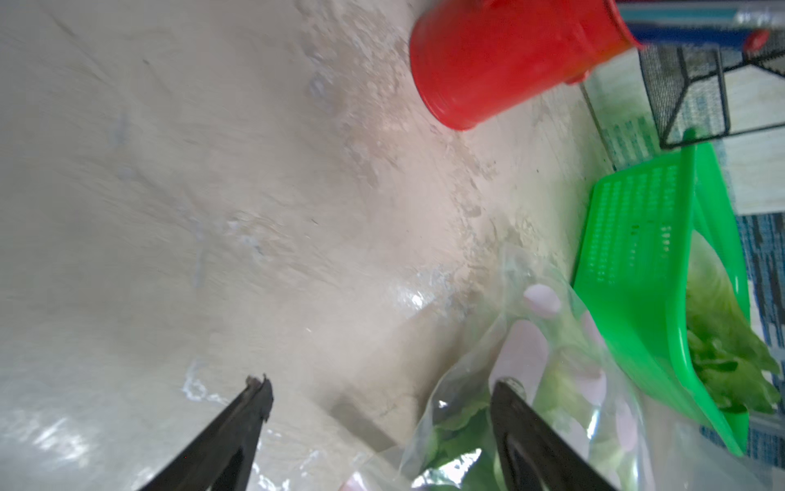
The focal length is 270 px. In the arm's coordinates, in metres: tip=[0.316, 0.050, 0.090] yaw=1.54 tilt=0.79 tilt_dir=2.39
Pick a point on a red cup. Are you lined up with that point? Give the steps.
Red cup: pixel (501, 64)
Going straight down, the gripper lands at: (309, 344)
Offset right in the image ~ 0.091 m
Offset up in the image ~ 0.153 m
Image right, in the arm's axes = (cos(yaw), sin(yaw)) = (cos(1.54), sin(1.54)) = (0.031, 1.000)
Image up, in the arm's axes = (-sin(yaw), cos(yaw)) = (-1.000, 0.031)
Move = offset right * image right + offset up * image up = 0.091 * (0.031, 1.000) + 0.153 * (-1.000, 0.031) = (-0.150, 0.096) m
New position = tip + move = (0.316, 0.050) + (-0.150, 0.096) = (0.166, 0.146) m
Length of the move = sqrt((-0.150)**2 + 0.096**2) = 0.178 m
Lined up (within 0.02 m)? 0.178 >= 0.02, so no
